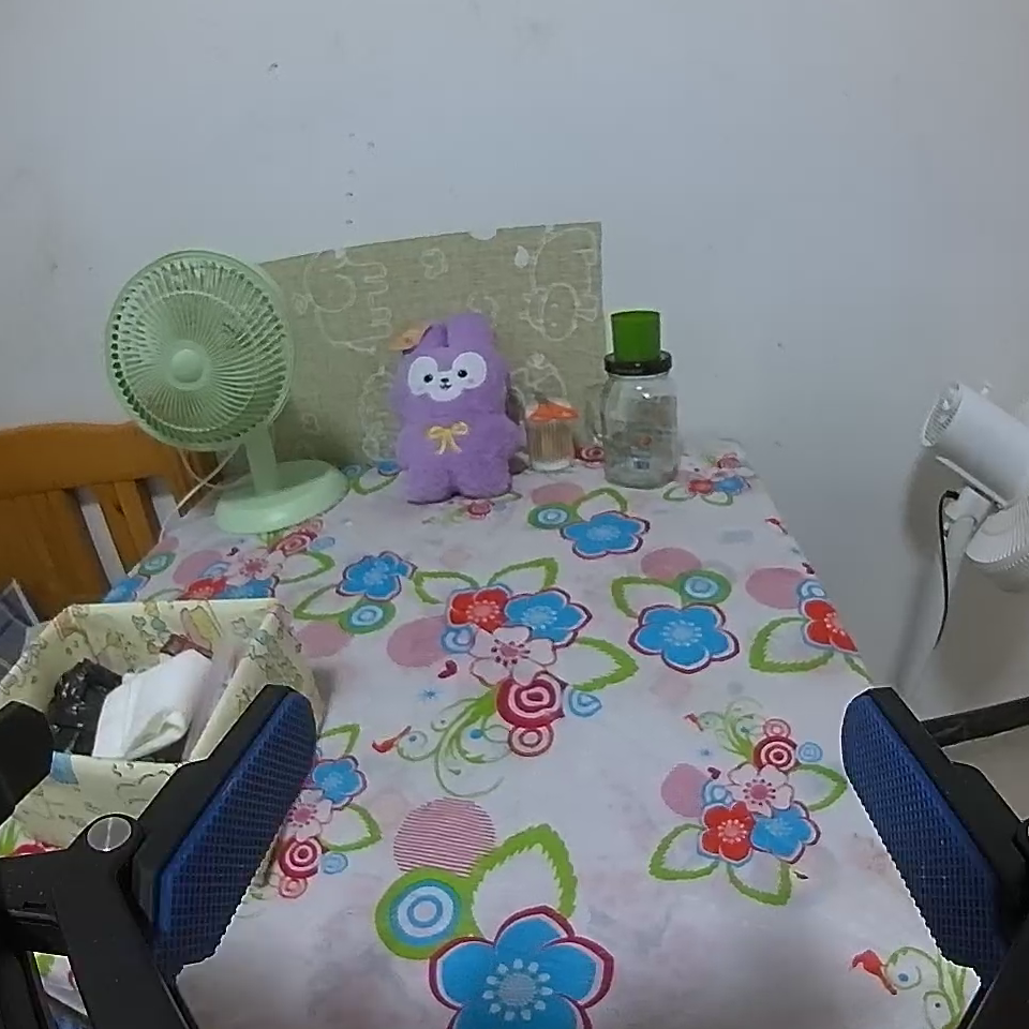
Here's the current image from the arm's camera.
If the robot clears objects from left to right in the image, which does it pick first, the purple plush toy or the green desk fan?
The green desk fan.
A tight bounding box around the green desk fan must grow to also include the purple plush toy. Which side edge has to be pushed outward, the right or left one?
Right.
